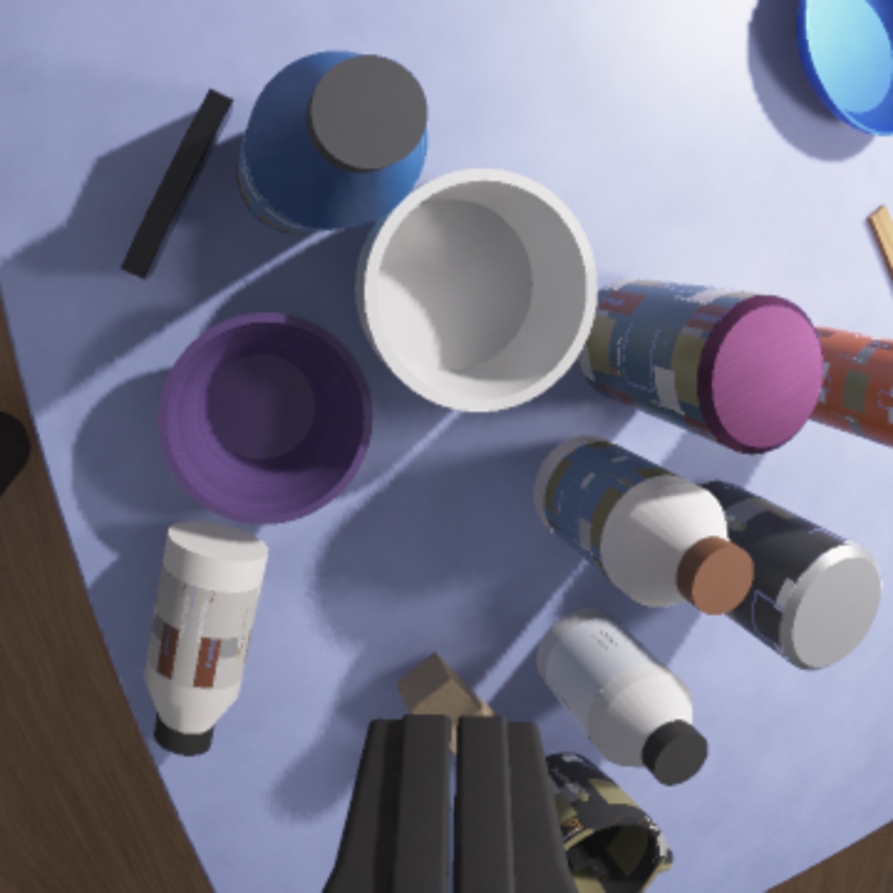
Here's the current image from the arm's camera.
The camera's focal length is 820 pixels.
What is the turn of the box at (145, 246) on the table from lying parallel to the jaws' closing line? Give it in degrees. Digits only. 64
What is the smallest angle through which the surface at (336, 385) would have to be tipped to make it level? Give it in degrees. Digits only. 60
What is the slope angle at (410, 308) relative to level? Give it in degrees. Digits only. 0
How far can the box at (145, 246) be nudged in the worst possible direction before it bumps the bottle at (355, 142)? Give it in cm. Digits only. 1.2
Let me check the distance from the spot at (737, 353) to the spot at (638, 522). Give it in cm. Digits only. 8.2
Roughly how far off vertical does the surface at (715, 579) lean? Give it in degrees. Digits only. 90
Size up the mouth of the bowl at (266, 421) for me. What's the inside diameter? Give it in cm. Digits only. 8.6
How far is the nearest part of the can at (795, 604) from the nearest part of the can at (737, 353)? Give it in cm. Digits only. 6.3
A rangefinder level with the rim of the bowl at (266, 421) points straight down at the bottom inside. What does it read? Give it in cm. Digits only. 3.2
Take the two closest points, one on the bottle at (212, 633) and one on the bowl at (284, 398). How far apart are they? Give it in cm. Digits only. 1.4
